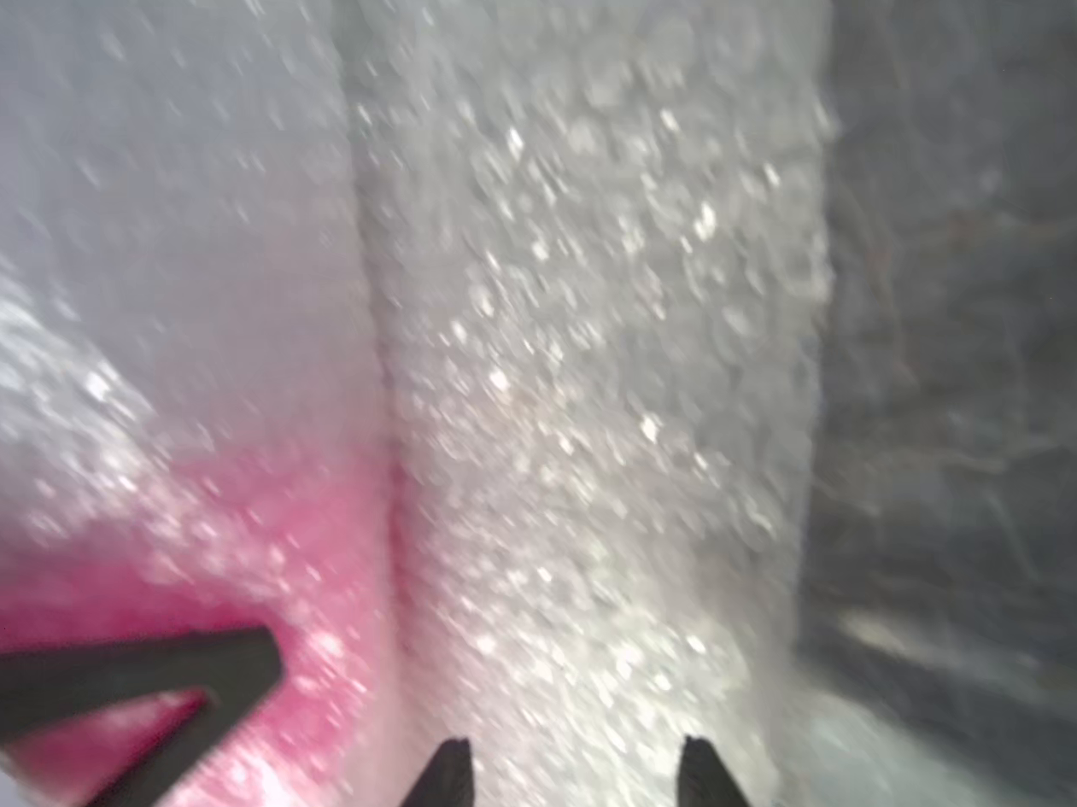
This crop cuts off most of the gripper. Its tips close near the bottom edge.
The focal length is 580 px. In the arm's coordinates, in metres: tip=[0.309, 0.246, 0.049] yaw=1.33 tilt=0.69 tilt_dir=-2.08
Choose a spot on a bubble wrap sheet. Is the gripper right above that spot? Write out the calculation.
Bubble wrap sheet: pixel (544, 274)
Going straight down, the gripper lands at: (680, 664)
Offset right in the picture ≈ -0.034 m
Offset up in the picture ≈ 0.075 m
Picture right, in the arm's axes = (cos(yaw), sin(yaw)) = (cos(1.33), sin(1.33)) = (0.238, 0.971)
Picture up, in the arm's axes = (-sin(yaw), cos(yaw)) = (-0.971, 0.238)
Move = offset right × picture right + offset up × picture up = -0.034 × (0.238, 0.971) + 0.075 × (-0.971, 0.238) = (-0.081, -0.015) m
Goal = tip + move = (0.309, 0.246) + (-0.081, -0.015) = (0.228, 0.231) m
Length of the move = √((-0.081)² + (-0.015)²) = 0.082 m
Lined up (within 0.02 m)? 0.082 ≥ 0.02, so no
